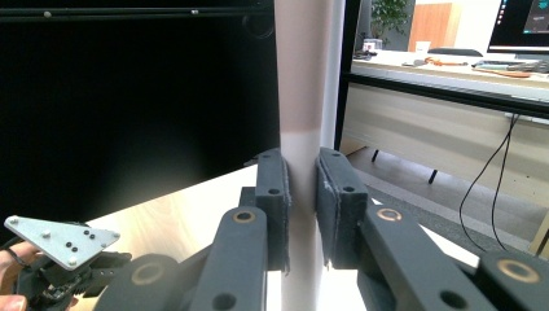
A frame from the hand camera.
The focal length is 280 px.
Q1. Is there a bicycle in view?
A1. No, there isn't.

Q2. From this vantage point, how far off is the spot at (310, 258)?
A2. Approximately 0.4 ft

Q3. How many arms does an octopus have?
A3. Eight arms.

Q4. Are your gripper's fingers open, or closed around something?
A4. They are closed around a pale, upright cylindrical object.

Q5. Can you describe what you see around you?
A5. Dark gripper fingers are on either side of a pale, upright cylindrical object above a light wooden surface. A black panel stands behind on the left, and a hand is at the lower left by a white triangular plate. On the right, there is a desk with a monitor and some clutter, with black cables hanging below it and a plant in the background.

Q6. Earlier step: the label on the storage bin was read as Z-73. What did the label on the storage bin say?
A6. The storage bin's label said Z-73.

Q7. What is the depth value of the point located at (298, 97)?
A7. Approximately 0.3 ft

